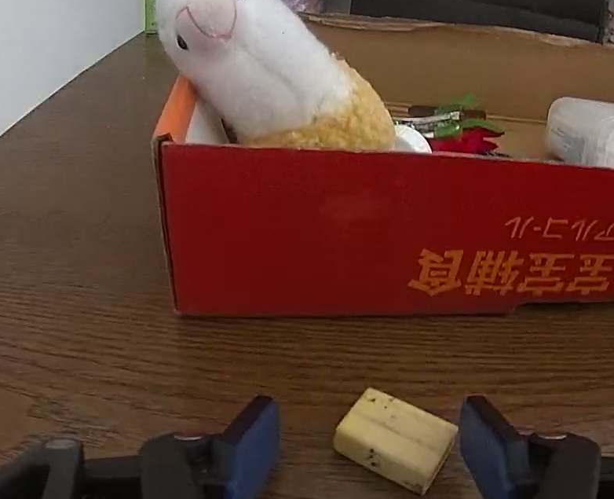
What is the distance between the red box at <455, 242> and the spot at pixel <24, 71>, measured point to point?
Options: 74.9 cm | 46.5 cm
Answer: 74.9 cm
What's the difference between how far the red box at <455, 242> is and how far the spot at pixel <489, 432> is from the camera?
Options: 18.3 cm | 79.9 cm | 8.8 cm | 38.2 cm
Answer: 8.8 cm
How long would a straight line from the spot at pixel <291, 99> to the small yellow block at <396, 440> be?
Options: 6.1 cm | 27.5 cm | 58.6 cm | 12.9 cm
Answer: 12.9 cm
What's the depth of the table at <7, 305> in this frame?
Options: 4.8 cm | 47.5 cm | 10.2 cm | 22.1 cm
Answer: 22.1 cm
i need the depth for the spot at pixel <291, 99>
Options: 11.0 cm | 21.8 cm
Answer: 21.8 cm
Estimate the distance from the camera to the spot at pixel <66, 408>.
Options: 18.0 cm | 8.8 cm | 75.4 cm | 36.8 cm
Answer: 18.0 cm
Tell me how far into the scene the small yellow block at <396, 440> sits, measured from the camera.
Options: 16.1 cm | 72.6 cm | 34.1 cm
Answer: 16.1 cm
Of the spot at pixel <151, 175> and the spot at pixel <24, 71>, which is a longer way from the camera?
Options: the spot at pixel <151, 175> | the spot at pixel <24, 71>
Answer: the spot at pixel <24, 71>
